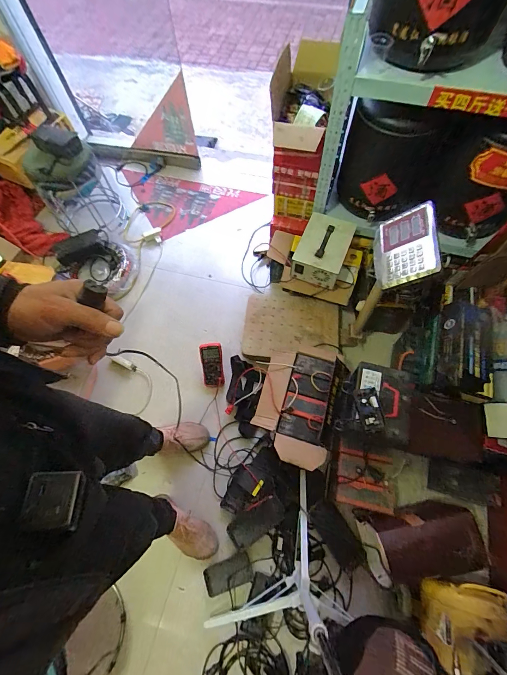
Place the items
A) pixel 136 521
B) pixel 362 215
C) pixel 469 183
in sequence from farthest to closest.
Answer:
pixel 362 215 → pixel 469 183 → pixel 136 521

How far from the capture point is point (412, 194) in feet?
3.83

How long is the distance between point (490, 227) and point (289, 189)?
0.77 meters

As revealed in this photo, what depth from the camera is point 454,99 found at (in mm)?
865

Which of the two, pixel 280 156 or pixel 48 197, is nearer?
pixel 280 156

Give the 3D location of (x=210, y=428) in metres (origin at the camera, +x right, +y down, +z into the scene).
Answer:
(-0.174, 0.368, 1.289)

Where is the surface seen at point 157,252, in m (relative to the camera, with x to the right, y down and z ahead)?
(-0.507, -0.449, 1.674)

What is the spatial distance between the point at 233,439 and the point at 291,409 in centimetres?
29.7

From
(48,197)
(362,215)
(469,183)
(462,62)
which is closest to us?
(462,62)

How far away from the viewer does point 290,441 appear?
3.492 feet

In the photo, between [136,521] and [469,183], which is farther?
[469,183]

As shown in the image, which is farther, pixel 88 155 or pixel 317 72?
pixel 88 155

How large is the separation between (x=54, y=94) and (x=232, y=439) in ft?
6.34

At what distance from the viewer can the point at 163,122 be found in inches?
66.51

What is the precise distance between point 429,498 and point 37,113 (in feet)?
7.74

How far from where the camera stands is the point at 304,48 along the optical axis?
1099 millimetres

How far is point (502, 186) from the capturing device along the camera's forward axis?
1.02 m

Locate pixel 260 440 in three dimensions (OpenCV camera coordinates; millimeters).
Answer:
(29, 399, 1233)

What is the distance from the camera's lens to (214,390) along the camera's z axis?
1365 mm

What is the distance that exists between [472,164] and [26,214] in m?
2.03

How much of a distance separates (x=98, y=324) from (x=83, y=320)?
0.047 feet

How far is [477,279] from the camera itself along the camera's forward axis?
1196 millimetres

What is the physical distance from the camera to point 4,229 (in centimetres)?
167.8
